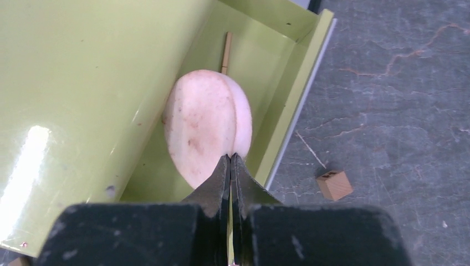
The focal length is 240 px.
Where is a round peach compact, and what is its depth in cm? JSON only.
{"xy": [208, 133], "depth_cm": 15.4}
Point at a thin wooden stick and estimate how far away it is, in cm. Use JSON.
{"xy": [226, 52], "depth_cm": 26.0}
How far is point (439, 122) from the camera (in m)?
0.368
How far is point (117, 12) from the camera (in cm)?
14.6
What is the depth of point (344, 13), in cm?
36.9
